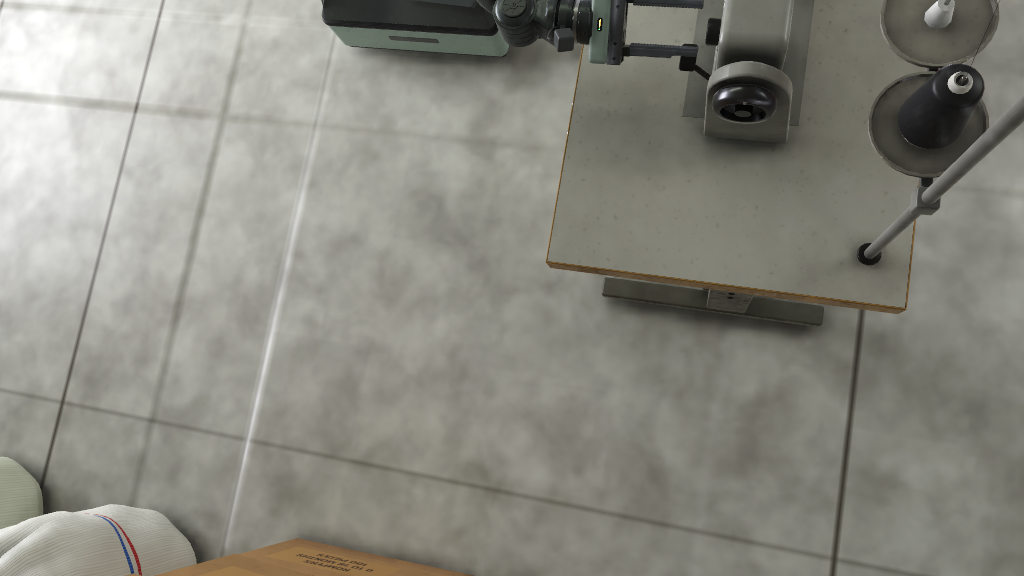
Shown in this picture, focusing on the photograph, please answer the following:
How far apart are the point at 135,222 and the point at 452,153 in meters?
0.979

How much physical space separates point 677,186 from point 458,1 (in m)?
0.957

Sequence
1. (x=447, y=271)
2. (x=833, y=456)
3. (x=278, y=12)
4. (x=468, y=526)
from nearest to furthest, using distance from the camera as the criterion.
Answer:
(x=833, y=456), (x=468, y=526), (x=447, y=271), (x=278, y=12)

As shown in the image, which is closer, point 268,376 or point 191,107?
point 268,376

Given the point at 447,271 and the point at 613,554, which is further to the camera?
the point at 447,271

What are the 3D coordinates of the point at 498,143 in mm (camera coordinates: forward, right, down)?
(2143, -36, -391)

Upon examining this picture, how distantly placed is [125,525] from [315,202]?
950 millimetres

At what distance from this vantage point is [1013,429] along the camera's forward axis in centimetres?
176.7

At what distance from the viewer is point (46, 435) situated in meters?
2.275

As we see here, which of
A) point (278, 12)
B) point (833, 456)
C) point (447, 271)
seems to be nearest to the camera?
point (833, 456)

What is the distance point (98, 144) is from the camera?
241.3 centimetres

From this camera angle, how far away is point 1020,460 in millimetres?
1754

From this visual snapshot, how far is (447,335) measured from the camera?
6.818ft

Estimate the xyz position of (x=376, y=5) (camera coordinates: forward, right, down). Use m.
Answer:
(2.016, -0.345, -0.718)

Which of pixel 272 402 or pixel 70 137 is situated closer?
pixel 272 402

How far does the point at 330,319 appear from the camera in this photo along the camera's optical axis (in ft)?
7.070

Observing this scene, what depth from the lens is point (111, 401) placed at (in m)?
2.250

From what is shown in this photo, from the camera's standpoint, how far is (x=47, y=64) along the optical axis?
2.507 metres

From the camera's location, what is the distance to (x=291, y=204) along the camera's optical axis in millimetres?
2241

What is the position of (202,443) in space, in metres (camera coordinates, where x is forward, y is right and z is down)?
(2.169, -0.847, 0.426)

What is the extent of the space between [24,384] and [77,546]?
32.27 inches

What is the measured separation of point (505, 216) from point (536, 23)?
0.966m

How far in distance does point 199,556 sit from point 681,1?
184.5 cm
